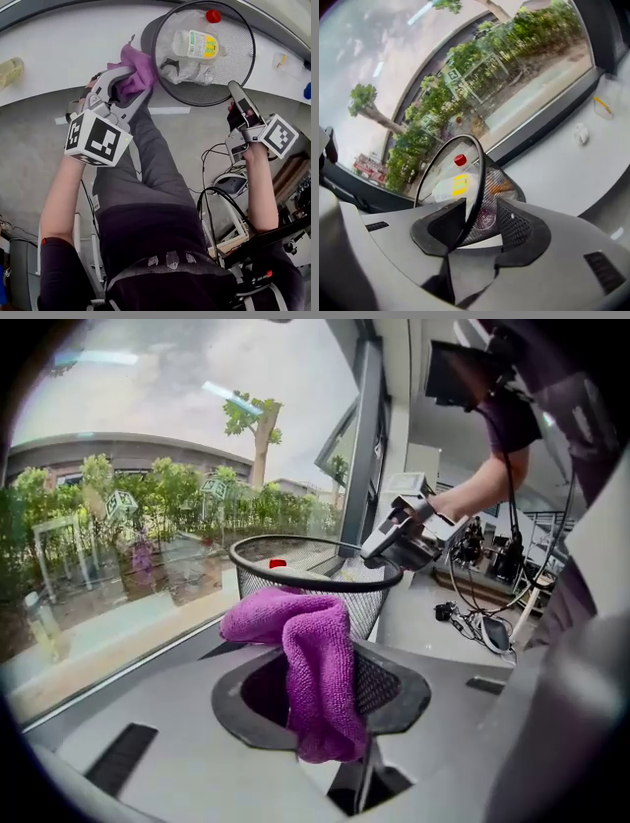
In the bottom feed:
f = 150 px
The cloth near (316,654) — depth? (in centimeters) 8.8cm
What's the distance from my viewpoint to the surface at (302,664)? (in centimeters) 8.5cm
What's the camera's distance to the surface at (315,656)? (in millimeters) 88mm
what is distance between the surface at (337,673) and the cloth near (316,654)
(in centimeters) 1.8cm
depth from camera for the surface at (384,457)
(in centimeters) 138.8cm
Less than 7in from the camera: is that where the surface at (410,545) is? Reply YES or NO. NO
